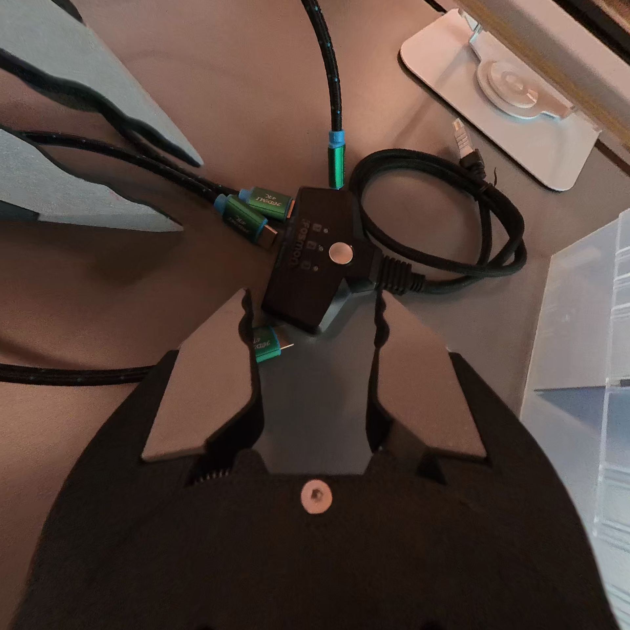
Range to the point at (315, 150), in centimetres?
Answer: approximately 21.0 cm
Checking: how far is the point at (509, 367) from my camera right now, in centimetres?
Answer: approximately 19.4 cm
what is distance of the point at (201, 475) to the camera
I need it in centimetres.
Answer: approximately 6.2 cm
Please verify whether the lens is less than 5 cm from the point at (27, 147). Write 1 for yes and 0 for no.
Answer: 0
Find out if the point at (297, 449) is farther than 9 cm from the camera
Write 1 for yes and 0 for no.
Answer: 1
